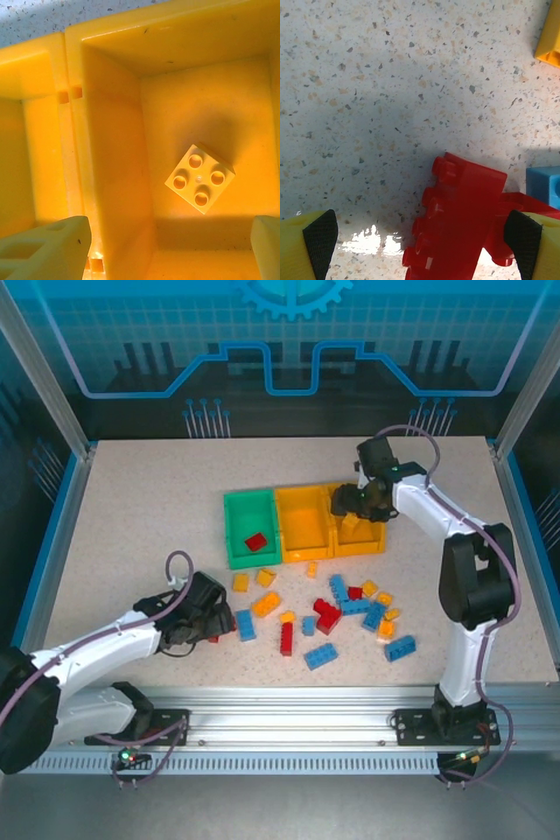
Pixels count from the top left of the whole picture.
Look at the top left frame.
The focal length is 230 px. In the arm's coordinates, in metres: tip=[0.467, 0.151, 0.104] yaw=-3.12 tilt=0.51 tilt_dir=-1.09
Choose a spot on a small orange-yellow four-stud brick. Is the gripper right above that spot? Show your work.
Small orange-yellow four-stud brick: pixel (200, 178)
Spot straight below the gripper: (189, 198)
Offset right in the picture: about 0.006 m
Offset up in the picture: about 0.012 m
Picture right, in the arm's axes = (cos(yaw), sin(yaw)) = (cos(-3.12), sin(-3.12)) = (-1.000, -0.022)
Picture up, in the arm's axes = (-sin(yaw), cos(yaw)) = (0.022, -1.000)
Move = offset right * picture right + offset up * picture up = 0.006 * (-1.000, -0.022) + 0.012 * (0.022, -1.000) = (-0.006, -0.012) m
Goal = tip + move = (0.467, 0.151) + (-0.006, -0.012) = (0.461, 0.139) m
Distance to move = sqrt((-0.006)^2 + (-0.012)^2) = 0.013 m
Lined up (within 0.02 m)? 0.013 < 0.02, so yes
